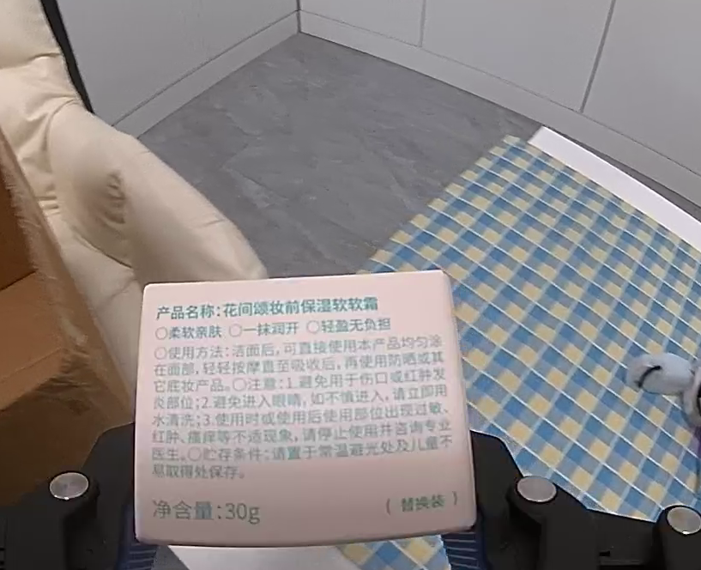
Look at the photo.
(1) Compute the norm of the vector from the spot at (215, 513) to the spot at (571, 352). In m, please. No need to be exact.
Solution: They're about 0.37 meters apart.
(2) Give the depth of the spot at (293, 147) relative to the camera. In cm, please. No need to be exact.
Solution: It's roughly 120 centimeters from the lens.
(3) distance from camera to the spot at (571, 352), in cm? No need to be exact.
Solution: I'd estimate 39 centimeters.
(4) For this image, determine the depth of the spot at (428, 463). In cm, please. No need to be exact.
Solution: 7 centimeters from the camera.
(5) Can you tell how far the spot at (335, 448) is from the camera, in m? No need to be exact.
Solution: 0.07 meters.
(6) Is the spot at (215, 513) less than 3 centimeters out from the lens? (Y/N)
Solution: N
